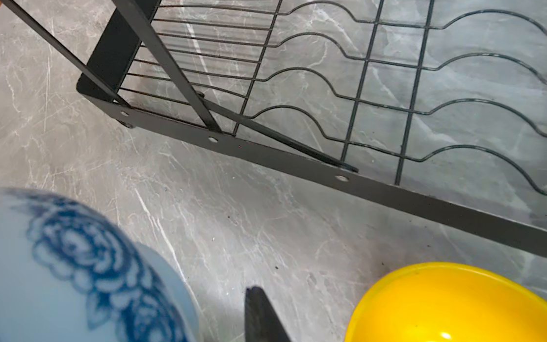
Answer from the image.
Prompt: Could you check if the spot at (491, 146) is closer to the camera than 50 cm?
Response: yes

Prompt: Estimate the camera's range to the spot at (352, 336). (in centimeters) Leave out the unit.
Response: 20.7

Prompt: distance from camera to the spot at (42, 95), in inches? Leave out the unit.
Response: 15.2

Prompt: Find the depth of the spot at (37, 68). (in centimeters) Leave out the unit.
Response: 40.2

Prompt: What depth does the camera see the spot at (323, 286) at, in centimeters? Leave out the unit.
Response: 26.9

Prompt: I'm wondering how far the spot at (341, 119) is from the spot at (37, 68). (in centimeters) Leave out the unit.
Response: 41.7

